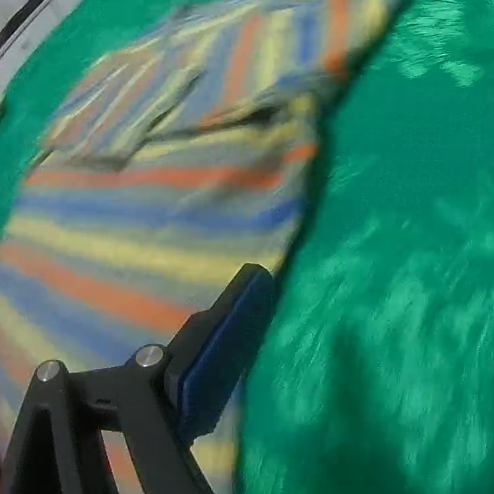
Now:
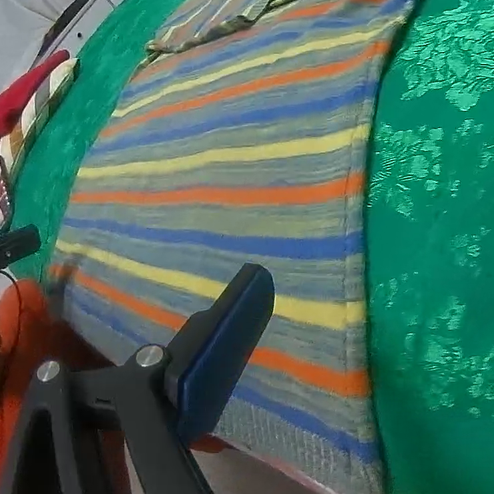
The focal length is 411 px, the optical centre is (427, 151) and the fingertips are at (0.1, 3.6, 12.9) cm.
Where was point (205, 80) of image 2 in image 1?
[76, 246]
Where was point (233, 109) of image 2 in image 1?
[99, 321]
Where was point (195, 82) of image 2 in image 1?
[68, 240]
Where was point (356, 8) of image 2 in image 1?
[229, 198]
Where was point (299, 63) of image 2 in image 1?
[157, 286]
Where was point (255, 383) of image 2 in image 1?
out of view
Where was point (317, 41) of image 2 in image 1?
[180, 253]
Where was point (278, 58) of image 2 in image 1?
[141, 259]
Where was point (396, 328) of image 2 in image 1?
out of view
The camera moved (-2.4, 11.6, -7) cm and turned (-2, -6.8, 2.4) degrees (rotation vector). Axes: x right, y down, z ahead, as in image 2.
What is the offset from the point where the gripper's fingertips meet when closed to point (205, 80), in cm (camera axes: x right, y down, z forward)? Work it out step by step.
Match in image 1: (76, 246)
Lens distortion: too large to triangulate
Estimated depth: about 28.5 cm
Right of the camera: about -17.3 cm
Down from the camera: about -5.6 cm
Offset = (right, down, depth) - fingertips = (-17.3, -5.6, 28.5) - (0.1, 3.6, 12.9) = (-17.4, -9.2, 15.6) cm
Would the fingertips close on that exact spot? no
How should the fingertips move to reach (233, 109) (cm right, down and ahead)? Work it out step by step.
Match in image 1: (99, 321)
Lens distortion: too large to triangulate
Estimated depth: about 24.3 cm
Right of the camera: about -12.5 cm
Down from the camera: about -2.7 cm
Offset = (right, down, depth) - fingertips = (-12.5, -2.7, 24.3) - (0.1, 3.6, 12.9) = (-12.6, -6.3, 11.4) cm
Would the fingertips close on that exact spot? no
